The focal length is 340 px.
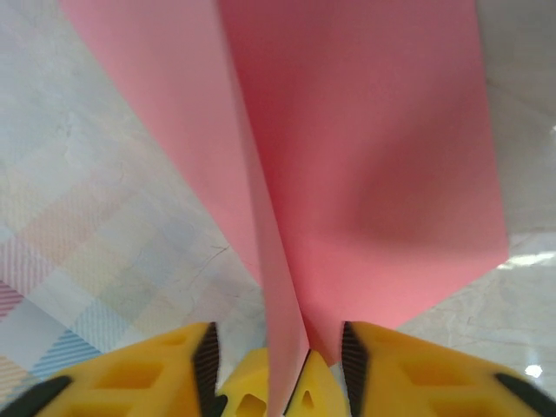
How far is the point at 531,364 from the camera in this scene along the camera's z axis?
0.113m

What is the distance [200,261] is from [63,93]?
0.091 meters

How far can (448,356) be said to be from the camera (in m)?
0.068

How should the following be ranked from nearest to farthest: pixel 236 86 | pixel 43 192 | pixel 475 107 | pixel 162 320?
1. pixel 475 107
2. pixel 236 86
3. pixel 43 192
4. pixel 162 320

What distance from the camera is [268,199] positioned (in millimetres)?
113

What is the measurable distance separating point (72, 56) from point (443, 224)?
12.3 cm

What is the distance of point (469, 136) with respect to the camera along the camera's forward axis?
7.2 centimetres

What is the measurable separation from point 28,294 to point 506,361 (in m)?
0.587

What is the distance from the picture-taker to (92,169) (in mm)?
153

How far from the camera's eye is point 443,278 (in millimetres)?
104

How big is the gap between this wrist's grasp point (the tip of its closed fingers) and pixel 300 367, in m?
0.060

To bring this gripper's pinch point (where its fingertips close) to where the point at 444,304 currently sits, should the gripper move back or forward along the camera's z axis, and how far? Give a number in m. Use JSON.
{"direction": "forward", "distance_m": 0.019}

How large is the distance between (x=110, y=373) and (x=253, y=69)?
0.073 metres

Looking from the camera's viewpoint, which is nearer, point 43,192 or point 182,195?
point 182,195

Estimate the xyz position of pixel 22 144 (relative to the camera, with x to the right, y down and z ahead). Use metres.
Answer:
(-0.124, -0.032, 0.167)

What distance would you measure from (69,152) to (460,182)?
0.154m

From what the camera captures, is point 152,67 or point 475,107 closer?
point 475,107

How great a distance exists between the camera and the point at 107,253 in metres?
0.220

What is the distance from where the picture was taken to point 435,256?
9.9 cm

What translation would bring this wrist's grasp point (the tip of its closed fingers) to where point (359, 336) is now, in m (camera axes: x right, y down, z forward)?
(0.018, -0.006, -0.016)

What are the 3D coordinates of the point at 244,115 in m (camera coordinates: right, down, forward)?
(-0.008, -0.026, 0.094)

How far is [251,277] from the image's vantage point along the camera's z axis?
15.7cm

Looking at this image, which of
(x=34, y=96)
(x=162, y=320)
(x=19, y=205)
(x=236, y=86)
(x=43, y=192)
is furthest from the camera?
(x=162, y=320)

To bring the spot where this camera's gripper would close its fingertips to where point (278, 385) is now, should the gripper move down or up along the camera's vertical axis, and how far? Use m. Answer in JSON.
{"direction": "down", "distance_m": 0.036}

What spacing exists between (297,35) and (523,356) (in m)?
0.122

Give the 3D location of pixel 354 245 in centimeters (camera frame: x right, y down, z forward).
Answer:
(2.6, 1.2, 11.1)

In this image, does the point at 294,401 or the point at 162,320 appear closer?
the point at 294,401
